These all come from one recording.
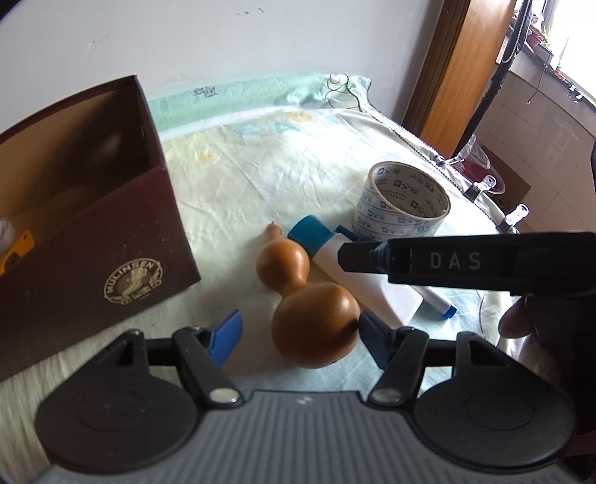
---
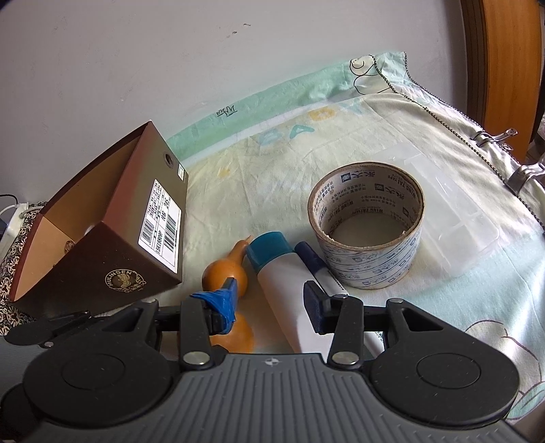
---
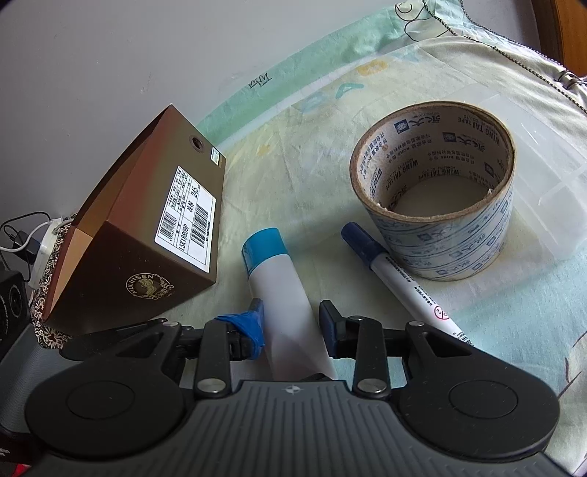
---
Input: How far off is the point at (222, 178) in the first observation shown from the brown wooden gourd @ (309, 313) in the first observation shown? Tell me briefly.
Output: approx 20.4 centimeters
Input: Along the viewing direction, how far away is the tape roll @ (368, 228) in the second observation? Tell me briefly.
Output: Its depth is about 22.0 centimeters.
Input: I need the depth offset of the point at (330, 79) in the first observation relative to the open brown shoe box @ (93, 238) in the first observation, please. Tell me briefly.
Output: 30.5 centimeters behind.
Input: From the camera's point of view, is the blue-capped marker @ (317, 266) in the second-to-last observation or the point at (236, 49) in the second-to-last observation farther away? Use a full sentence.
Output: The more distant is the point at (236, 49) in the second-to-last observation.
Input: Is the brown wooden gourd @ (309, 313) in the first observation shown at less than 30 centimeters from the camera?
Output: Yep.
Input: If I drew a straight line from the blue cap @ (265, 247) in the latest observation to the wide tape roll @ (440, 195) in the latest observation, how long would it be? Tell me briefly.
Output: It's about 12.1 centimeters.
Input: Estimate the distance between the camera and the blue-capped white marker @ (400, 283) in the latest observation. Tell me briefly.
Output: Roughly 13.7 centimeters from the viewpoint.
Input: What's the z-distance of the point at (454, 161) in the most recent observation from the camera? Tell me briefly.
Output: It's 15.1 centimeters away.
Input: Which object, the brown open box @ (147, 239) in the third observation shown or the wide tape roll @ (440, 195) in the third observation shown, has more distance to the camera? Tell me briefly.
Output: The brown open box lies farther out.
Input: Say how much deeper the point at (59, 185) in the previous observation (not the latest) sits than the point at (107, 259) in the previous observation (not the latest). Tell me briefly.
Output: That's about 20.5 centimeters.
